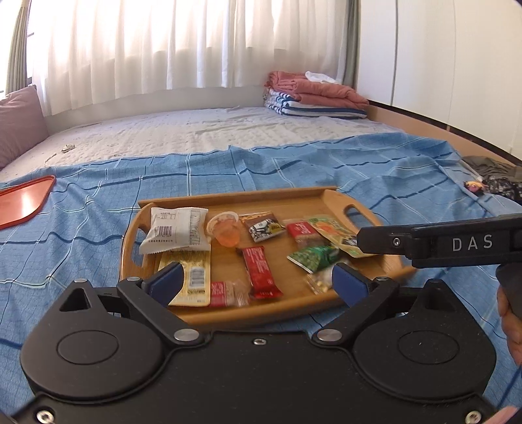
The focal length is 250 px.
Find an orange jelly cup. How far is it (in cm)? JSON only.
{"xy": [225, 230], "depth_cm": 32.3}
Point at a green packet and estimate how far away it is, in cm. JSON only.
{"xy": [315, 258], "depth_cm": 28.7}
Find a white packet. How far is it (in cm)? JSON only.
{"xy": [176, 233], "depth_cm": 29.9}
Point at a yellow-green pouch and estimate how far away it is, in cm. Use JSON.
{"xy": [333, 233], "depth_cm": 34.5}
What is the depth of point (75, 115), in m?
1.16
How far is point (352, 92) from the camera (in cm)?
127.2
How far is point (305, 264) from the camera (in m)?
0.29
